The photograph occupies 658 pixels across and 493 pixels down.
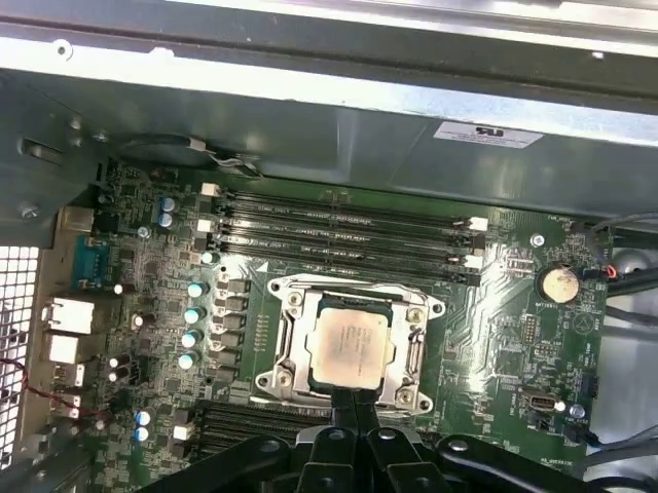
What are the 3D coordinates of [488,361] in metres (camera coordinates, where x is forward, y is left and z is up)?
(0.234, -0.093, -0.063)

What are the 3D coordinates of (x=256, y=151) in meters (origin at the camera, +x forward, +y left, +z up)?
(0.194, 0.033, 0.047)

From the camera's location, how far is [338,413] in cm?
13.8

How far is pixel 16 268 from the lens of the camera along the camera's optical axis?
192 mm

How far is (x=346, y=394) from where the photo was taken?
148 millimetres

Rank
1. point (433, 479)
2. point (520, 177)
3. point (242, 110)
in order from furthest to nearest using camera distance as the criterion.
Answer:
1. point (520, 177)
2. point (242, 110)
3. point (433, 479)

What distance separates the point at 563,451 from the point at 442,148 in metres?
0.200

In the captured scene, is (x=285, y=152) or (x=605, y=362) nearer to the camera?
(x=285, y=152)

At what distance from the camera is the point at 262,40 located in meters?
0.090

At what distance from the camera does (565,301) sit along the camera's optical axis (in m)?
0.227

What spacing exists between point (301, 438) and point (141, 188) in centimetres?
18.5

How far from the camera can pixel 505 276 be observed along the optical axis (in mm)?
234

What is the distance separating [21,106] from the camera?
144 mm

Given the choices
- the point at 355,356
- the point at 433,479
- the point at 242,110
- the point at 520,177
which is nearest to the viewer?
the point at 433,479

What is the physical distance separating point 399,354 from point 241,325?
9.1cm

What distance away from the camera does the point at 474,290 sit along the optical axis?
234 mm

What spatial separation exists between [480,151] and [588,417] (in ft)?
0.604

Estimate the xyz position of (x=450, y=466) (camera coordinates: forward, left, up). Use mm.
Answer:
(104, -32, -56)

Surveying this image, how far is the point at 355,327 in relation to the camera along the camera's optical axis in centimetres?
22.8

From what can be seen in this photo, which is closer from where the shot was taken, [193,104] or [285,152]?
[193,104]

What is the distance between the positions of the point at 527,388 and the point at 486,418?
0.096 ft

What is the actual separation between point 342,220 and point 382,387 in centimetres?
9.7

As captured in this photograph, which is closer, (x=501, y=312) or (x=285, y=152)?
(x=285, y=152)
